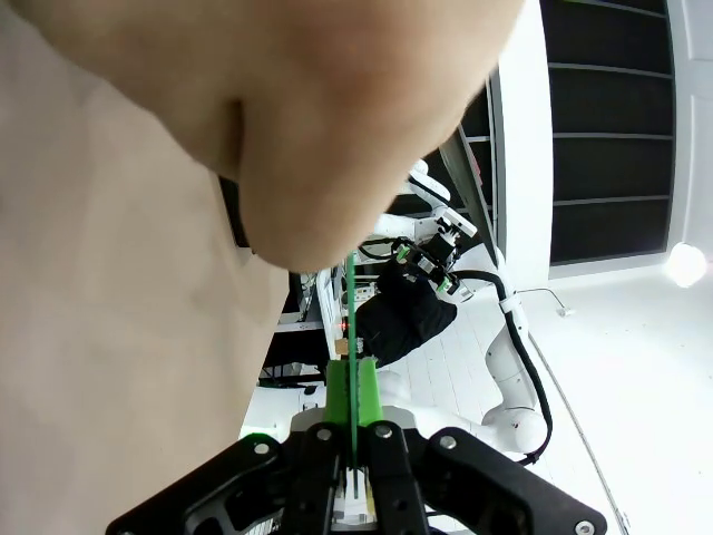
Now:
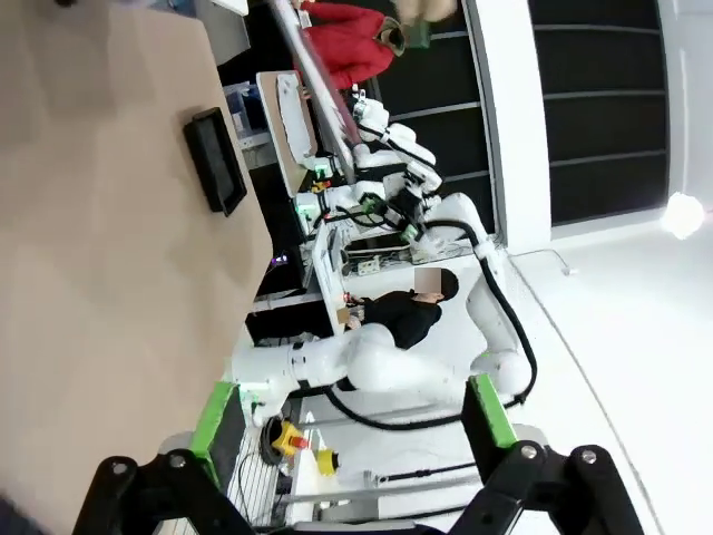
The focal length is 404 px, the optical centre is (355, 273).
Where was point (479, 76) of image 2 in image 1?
[491, 110]
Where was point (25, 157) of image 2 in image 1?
[34, 178]
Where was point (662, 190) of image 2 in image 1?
[662, 235]
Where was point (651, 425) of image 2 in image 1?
[639, 470]
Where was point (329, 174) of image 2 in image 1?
hidden
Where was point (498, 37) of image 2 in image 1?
[513, 72]
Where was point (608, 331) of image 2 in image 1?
[601, 375]
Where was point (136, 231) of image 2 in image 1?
[160, 271]
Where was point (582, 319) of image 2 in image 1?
[575, 361]
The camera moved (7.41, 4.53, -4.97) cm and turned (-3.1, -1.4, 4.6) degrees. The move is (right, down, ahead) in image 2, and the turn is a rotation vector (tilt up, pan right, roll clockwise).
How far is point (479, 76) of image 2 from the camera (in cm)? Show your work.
Same point in image 1: (491, 110)
Lens distortion: too large to triangulate
Depth by eye: about 412.4 cm
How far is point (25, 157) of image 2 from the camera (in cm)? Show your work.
Same point in image 1: (34, 178)
Lens distortion: too large to triangulate
Depth by eye: about 27.1 cm
